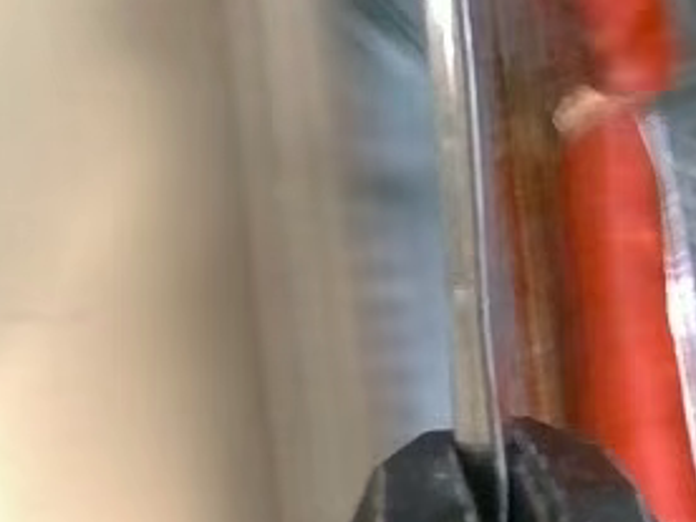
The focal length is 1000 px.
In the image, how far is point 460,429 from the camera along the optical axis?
0.279ft

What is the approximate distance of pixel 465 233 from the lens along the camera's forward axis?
90 mm

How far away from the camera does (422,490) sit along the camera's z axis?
0.075m

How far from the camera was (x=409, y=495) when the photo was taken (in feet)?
0.246

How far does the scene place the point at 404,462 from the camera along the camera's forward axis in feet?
0.264
